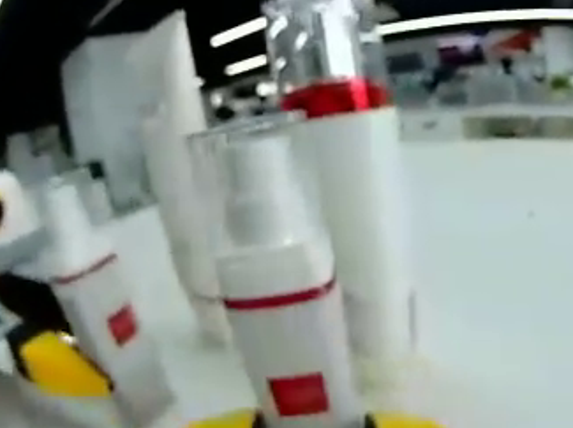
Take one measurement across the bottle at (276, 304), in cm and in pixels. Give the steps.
Real span ~ 3.0 cm
Edges: (227, 315), (339, 292)
Apparent span = sqrt((339 - 227)**2 + (315 - 292)**2) = 114 px
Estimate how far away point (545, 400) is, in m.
0.14
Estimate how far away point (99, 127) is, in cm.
352.7
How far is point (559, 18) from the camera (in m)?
3.17
